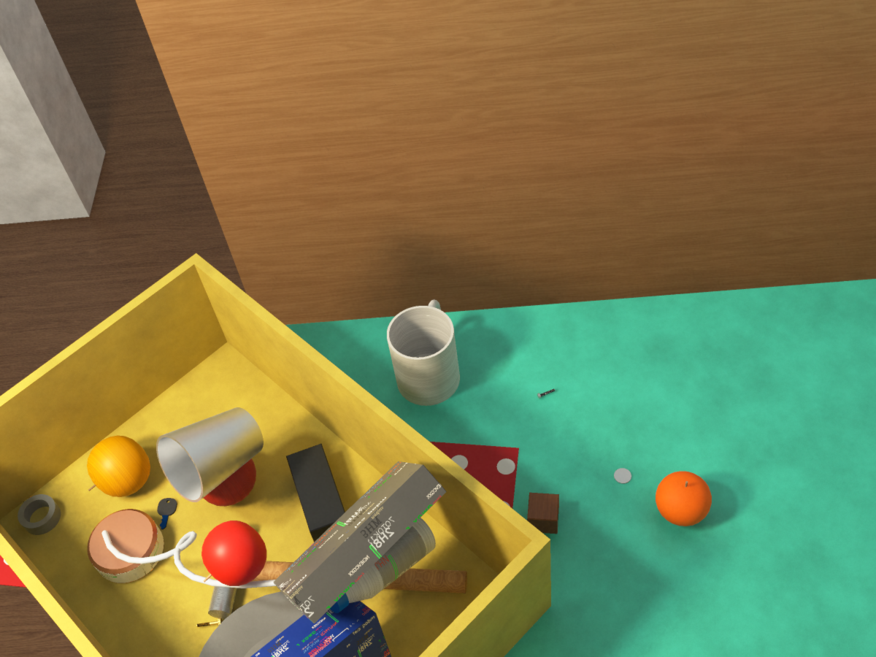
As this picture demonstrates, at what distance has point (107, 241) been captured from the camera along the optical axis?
8.254ft

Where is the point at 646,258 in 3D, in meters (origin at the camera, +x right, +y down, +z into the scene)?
(0.381, -0.129, 1.882)

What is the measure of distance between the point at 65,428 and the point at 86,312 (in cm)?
114.4

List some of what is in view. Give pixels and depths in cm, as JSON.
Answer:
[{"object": "cup", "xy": [208, 451], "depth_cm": 115.2}, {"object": "block", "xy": [315, 489], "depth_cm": 124.8}]

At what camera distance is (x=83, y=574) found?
1249 mm

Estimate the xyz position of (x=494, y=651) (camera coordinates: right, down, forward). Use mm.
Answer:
(61, 347, 1106)

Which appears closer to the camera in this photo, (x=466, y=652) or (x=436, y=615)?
(x=466, y=652)

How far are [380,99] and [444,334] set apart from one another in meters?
0.434

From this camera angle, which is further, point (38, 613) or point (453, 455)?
point (38, 613)

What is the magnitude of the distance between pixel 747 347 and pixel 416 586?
21.45 inches

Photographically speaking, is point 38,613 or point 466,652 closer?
point 466,652

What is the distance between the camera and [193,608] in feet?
3.965

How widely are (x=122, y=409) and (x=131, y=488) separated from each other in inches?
5.28

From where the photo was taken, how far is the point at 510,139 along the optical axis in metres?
1.645

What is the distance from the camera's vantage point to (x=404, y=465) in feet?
3.593

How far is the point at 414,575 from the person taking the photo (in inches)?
46.49

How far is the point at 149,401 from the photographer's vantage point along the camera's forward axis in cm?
139.4

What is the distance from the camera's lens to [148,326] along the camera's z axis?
4.317 ft
